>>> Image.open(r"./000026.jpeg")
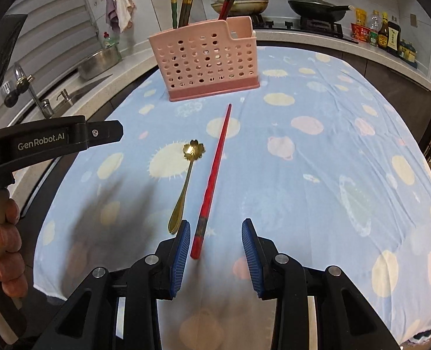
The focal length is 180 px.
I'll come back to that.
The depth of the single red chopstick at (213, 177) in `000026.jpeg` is twenty centimetres.
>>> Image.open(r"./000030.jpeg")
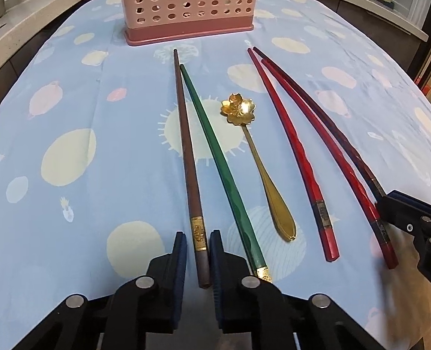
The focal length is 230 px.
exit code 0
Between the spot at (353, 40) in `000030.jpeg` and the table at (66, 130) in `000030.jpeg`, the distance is forty-nine centimetres.
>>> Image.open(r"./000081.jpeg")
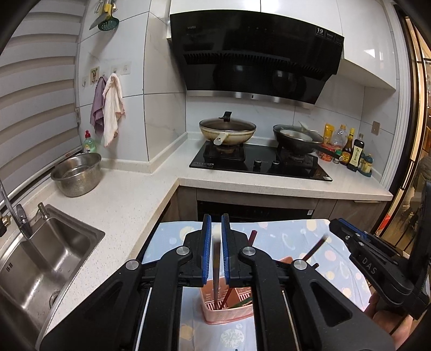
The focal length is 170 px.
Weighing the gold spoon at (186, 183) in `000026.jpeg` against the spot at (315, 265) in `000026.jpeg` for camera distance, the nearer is the spot at (315, 265) in `000026.jpeg`.
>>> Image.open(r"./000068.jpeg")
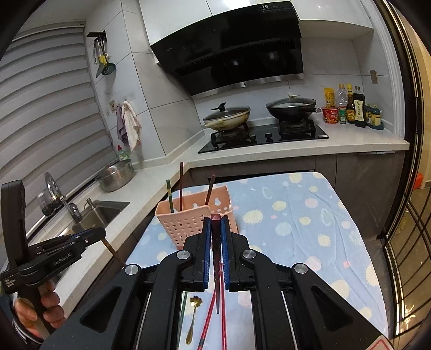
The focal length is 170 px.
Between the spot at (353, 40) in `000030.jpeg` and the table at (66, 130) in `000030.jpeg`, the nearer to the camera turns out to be the table at (66, 130) in `000030.jpeg`.
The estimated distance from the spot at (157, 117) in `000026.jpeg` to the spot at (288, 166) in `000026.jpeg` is twenty-four centimetres.
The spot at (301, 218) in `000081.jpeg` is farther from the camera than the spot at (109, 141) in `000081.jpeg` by sixteen centimetres.
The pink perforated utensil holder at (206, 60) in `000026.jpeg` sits twenty-seven centimetres from the camera.
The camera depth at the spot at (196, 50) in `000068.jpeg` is seventy-eight centimetres.
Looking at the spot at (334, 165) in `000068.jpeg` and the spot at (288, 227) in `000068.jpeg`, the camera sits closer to the spot at (288, 227) in `000068.jpeg`.
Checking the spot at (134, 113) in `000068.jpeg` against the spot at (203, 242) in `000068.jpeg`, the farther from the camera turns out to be the spot at (134, 113) in `000068.jpeg`.
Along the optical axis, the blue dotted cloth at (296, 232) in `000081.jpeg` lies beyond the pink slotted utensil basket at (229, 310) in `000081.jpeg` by thirty-one centimetres.
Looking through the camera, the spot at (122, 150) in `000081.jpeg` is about seventy centimetres away.
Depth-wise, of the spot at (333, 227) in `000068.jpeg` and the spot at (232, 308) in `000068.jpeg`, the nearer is the spot at (232, 308) in `000068.jpeg`.
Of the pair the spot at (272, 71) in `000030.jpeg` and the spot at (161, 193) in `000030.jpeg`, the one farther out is the spot at (272, 71) in `000030.jpeg`.
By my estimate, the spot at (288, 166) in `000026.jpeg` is nineteen centimetres from the camera.
